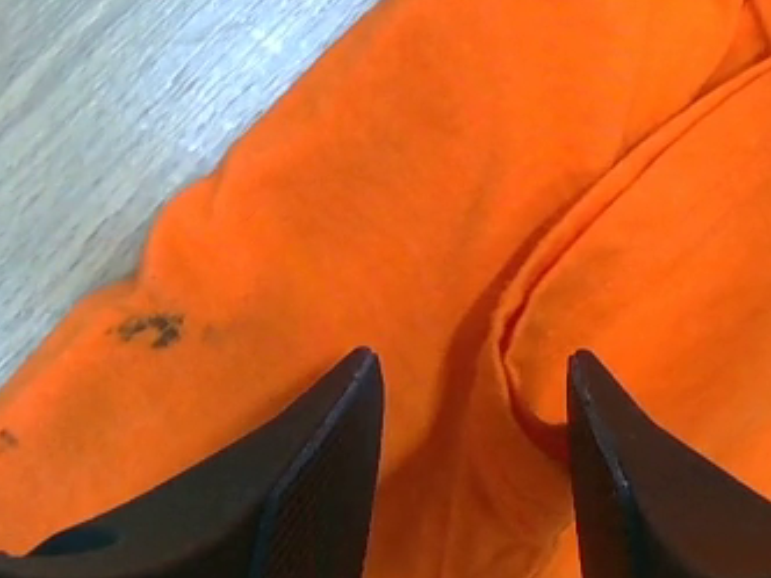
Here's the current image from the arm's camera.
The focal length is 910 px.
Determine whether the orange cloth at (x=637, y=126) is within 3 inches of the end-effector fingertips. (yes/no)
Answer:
yes
